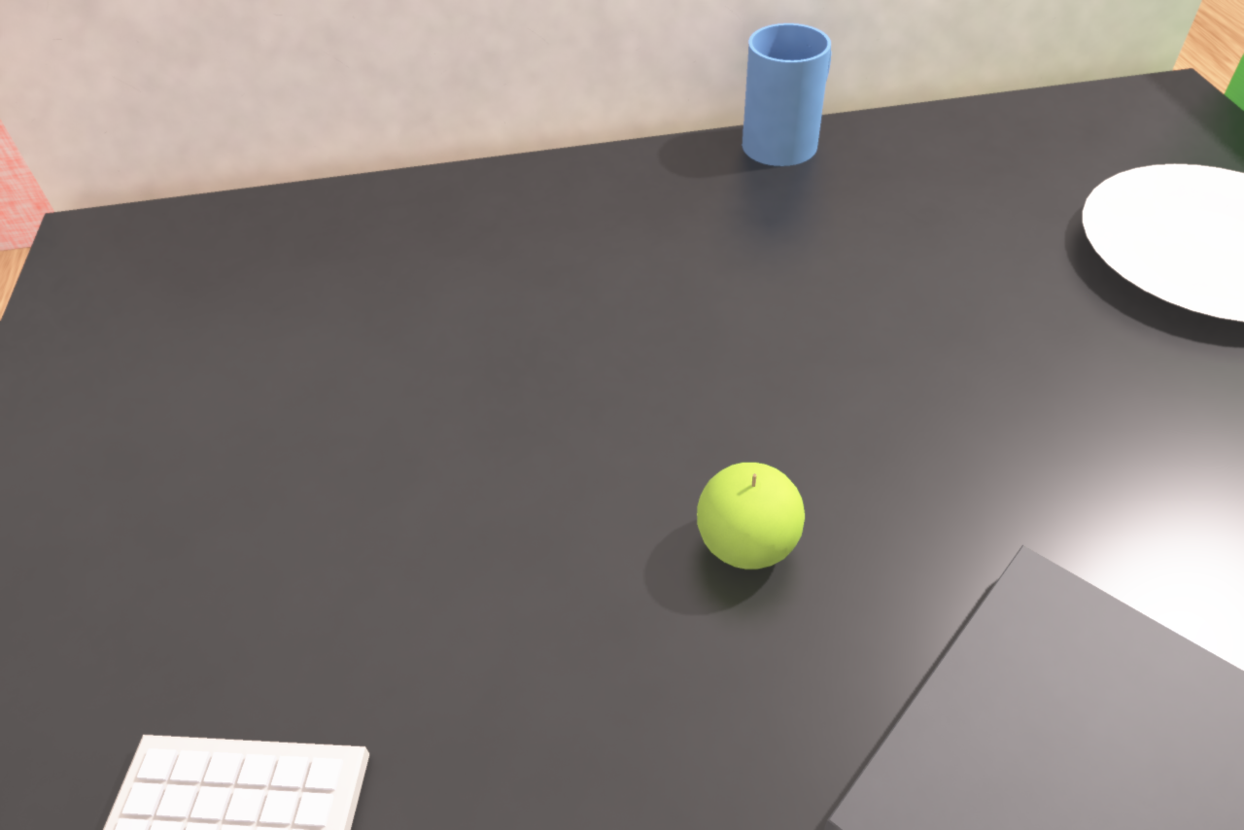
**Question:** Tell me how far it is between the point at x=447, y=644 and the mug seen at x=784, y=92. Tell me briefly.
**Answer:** Straight line: 57.7 centimeters.

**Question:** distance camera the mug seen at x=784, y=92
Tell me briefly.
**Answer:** Estimated at 85.5 centimeters.

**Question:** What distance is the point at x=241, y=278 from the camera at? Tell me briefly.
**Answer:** Around 82.7 centimeters.

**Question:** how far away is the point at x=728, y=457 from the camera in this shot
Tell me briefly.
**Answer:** I'd say 67.0 centimeters.

